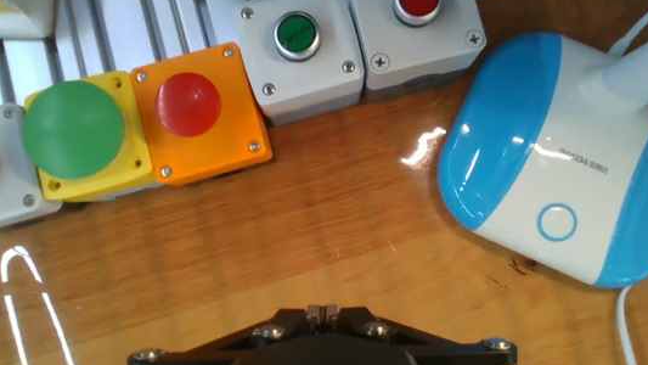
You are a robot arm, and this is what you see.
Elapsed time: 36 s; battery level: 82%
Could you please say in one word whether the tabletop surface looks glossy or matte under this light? Glossy
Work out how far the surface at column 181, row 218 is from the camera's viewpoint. roughly 16.1 in
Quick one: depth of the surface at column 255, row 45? roughly 13.6 in
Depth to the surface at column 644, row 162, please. roughly 14.7 in
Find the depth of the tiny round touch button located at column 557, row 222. roughly 14.7 in
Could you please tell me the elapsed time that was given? The elapsed time given is 36 s.
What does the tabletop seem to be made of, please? Wood, with a glossy finish
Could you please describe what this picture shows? A gripper's dark jaws are seen over a shiny wooden table holding several boxes with push buttons and a blue and white device, possibly a lamp base.
